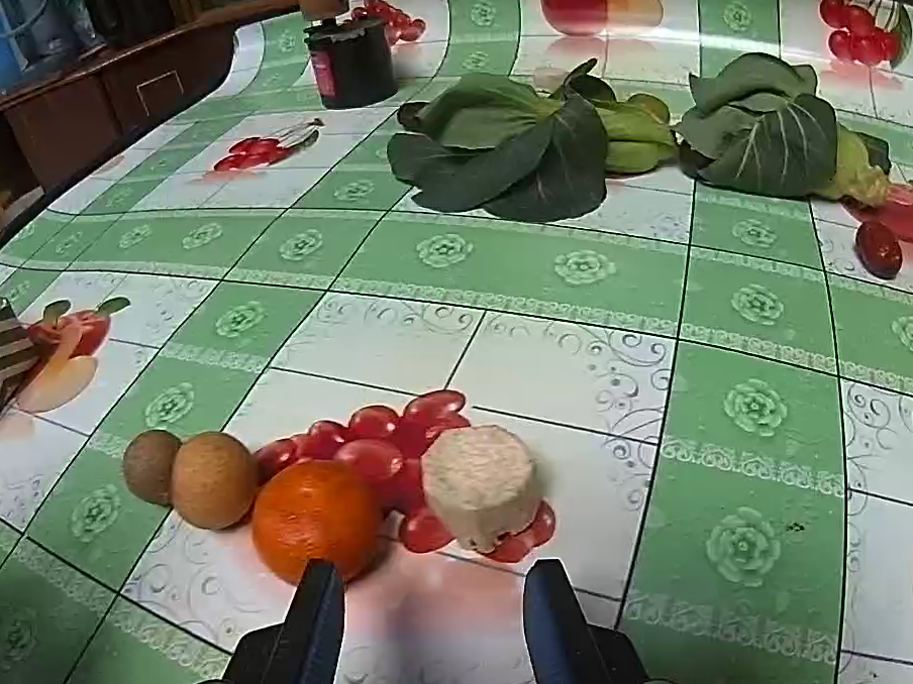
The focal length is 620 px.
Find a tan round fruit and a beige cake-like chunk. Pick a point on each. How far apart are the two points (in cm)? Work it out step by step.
Tan round fruit: pixel (213, 472), depth ≈ 16.5 cm
Beige cake-like chunk: pixel (482, 486), depth ≈ 15.0 cm
Gap across the image ≈ 7.2 cm
Depth gap = 16.5 − 15.0 = 1.5 cm
Total distance = √(gap across the image² + depth gap²) = √(7.2² + 1.5²) = 7.4 cm
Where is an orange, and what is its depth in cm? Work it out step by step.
Location: (314, 508)
Edges: (251, 522), (380, 522)
Span in the image = 380 − 251 = 129 px
Real span ≈ 3.2 cm
Distance = focal length × real span / span in the image = 620 × 3.2 / 129 = 15.4 cm
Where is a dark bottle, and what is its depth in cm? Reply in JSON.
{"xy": [347, 48], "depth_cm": 36.8}
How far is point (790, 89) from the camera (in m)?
0.244
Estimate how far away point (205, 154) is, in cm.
39.6
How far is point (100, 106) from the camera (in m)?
1.183
